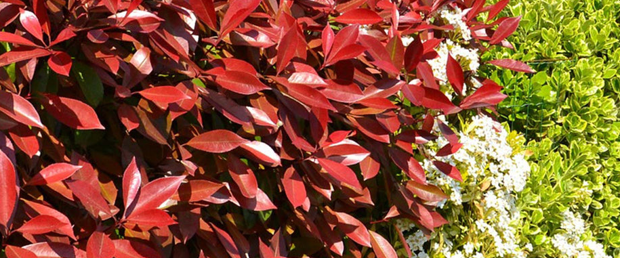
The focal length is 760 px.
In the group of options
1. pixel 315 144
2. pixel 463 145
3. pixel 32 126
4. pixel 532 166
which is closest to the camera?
pixel 32 126

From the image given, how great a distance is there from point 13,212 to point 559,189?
7.61 feet

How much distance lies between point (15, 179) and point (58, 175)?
0.10 metres

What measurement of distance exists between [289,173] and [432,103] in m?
0.52

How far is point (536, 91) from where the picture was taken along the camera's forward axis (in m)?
3.29

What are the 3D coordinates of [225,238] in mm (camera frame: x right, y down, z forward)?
(-209, 272, 1890)

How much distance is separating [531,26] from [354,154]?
1811 mm

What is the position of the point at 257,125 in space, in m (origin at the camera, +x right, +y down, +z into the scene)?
(-0.14, -0.01, 1.96)

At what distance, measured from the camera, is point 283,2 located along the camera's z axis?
2237mm

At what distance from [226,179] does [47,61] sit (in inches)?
21.2

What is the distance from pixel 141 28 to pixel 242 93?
0.28 m

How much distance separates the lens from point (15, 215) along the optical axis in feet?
5.42

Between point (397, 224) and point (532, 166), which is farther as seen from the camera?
point (532, 166)

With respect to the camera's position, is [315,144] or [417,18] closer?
[315,144]

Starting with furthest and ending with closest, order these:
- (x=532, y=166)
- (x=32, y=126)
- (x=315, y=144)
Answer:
(x=532, y=166) > (x=315, y=144) > (x=32, y=126)

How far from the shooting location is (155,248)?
182cm

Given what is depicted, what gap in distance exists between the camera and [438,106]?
223cm

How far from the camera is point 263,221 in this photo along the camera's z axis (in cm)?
210

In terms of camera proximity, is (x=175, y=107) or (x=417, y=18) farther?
(x=417, y=18)

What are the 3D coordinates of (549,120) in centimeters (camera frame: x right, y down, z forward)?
(109, -4, 341)

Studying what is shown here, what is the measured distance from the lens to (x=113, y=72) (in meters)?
1.70

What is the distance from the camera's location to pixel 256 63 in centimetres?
204

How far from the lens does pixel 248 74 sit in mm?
1823
